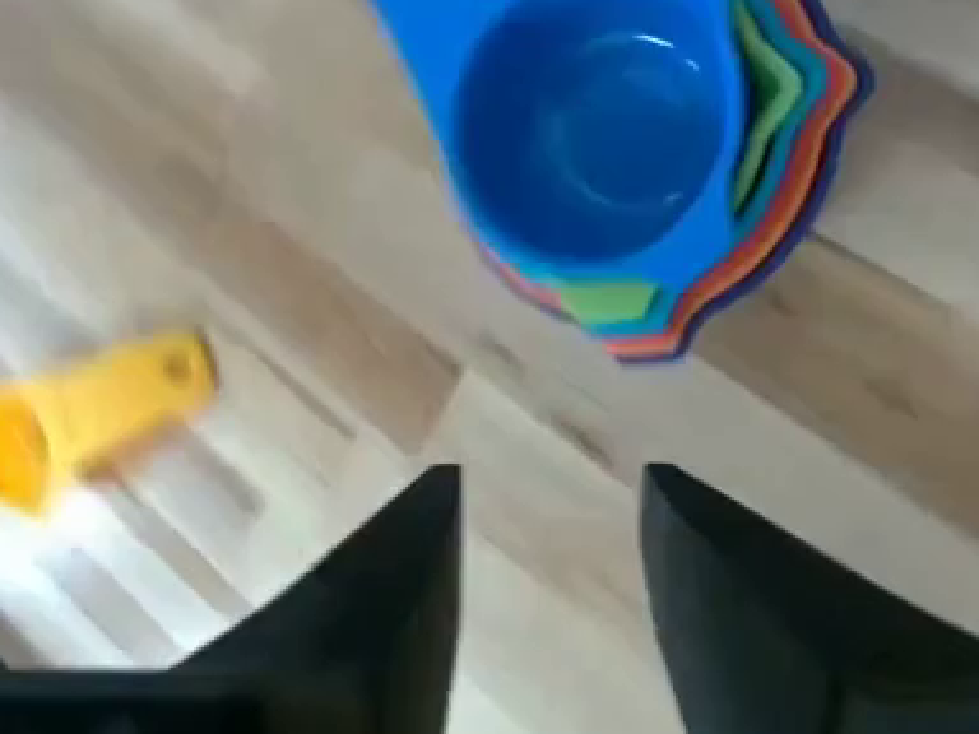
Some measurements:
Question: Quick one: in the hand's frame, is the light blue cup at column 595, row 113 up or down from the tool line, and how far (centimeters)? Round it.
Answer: Up by 5 centimeters

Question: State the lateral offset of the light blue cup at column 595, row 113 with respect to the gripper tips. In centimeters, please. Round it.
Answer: Right by 1 centimeter

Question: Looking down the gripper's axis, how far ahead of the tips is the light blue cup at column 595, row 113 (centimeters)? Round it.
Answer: About 8 centimeters

